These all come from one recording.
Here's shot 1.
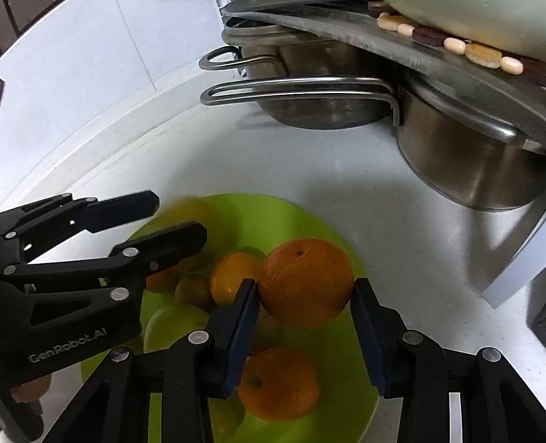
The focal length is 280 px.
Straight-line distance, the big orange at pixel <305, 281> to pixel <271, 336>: 6.7 centimeters.
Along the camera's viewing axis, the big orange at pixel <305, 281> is 10.4 centimeters out.
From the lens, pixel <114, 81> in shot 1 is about 30.4 centimeters away.
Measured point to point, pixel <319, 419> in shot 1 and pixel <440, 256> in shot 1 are 12.8 centimeters apart.
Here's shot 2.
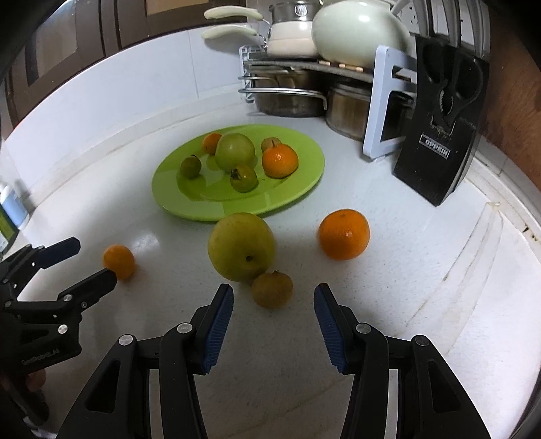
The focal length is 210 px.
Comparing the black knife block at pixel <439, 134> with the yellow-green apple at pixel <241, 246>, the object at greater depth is the black knife block.
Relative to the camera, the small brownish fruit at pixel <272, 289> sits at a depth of 13.0 centimeters.
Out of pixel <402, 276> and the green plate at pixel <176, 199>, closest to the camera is pixel <402, 276>.
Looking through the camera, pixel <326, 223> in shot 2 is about 15.8 centimeters away.
